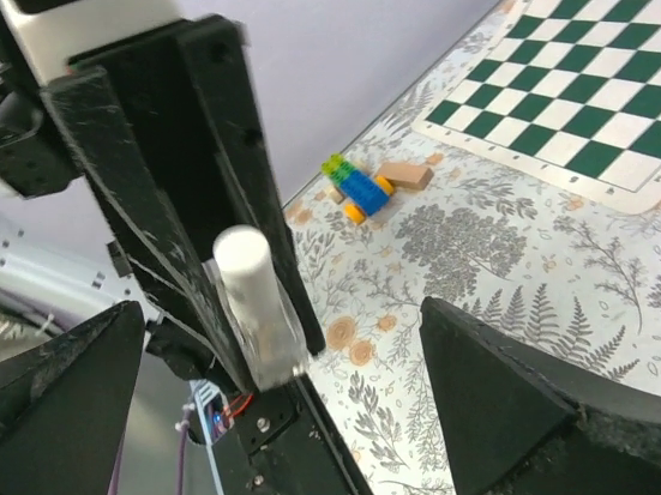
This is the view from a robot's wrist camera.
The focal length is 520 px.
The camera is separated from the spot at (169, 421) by 637 mm.
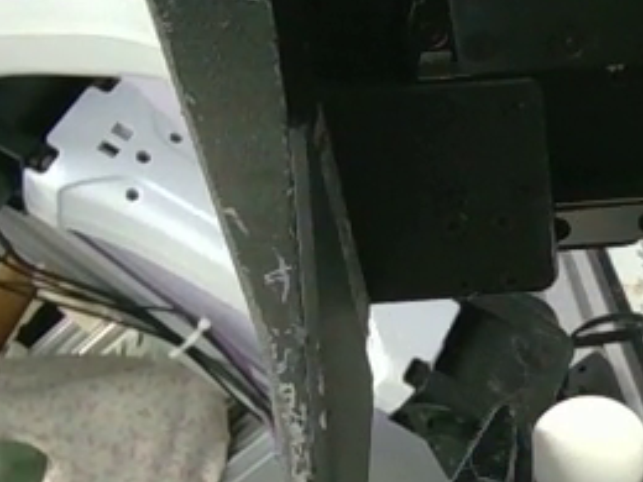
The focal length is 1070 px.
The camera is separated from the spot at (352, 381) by 179 mm.
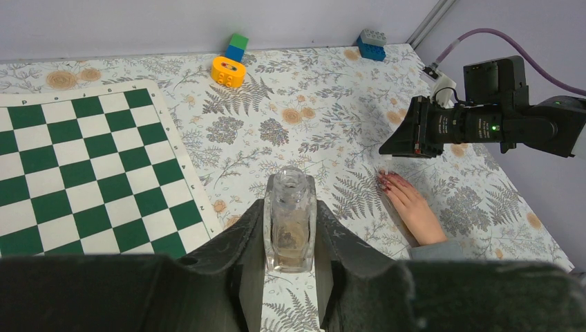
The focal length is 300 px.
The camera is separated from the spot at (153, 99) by 505 mm.
